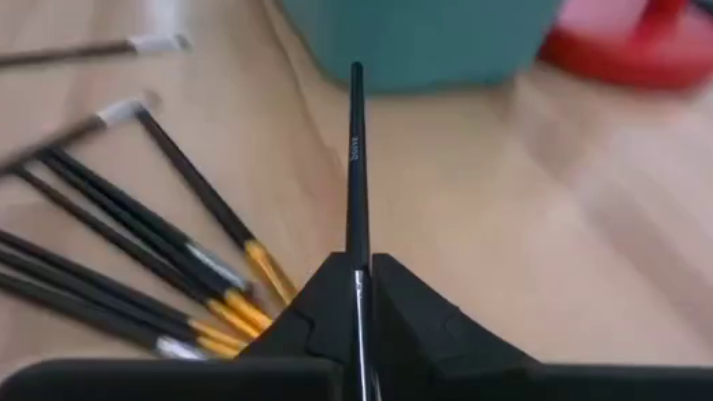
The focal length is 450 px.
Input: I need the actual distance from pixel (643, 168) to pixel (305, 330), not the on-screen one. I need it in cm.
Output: About 25.5 centimetres
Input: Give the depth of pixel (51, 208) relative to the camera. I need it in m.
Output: About 0.191 metres
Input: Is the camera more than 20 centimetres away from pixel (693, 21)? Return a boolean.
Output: True
